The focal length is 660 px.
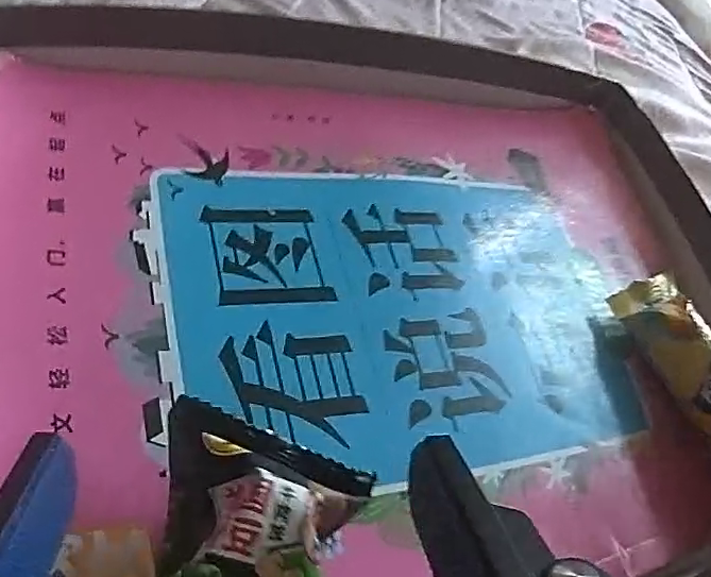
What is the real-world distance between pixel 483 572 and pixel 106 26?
21.3 cm

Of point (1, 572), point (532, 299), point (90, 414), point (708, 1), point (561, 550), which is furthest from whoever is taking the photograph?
point (708, 1)

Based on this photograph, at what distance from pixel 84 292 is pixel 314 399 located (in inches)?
2.80

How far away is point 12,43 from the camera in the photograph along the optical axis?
0.196 m

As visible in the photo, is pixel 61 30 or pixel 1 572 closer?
pixel 1 572

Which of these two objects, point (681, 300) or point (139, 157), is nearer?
point (139, 157)

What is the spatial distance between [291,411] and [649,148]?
0.232 meters

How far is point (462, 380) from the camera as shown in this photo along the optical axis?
0.203 metres

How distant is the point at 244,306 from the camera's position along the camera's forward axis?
7.50 inches

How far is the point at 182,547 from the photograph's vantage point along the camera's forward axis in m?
0.126

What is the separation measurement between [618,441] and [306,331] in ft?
0.382

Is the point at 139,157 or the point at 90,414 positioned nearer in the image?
the point at 90,414

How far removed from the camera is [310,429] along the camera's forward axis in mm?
176

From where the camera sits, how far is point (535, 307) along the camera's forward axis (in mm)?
234

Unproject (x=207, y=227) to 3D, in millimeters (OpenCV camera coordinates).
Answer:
(-46, -19, 202)

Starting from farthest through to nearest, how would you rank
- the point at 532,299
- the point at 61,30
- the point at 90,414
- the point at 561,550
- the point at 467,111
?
1. the point at 467,111
2. the point at 532,299
3. the point at 61,30
4. the point at 561,550
5. the point at 90,414

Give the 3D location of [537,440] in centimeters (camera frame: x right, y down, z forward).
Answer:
(5.9, 4.8, 20.1)

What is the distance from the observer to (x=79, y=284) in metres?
0.173

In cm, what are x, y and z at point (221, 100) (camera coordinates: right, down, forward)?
(-4.9, -7.1, 23.5)

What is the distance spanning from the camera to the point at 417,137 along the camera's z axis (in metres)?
0.265

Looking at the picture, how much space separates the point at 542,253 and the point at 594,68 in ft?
0.706

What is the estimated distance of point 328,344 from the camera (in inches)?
7.61

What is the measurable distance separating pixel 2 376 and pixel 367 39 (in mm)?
189
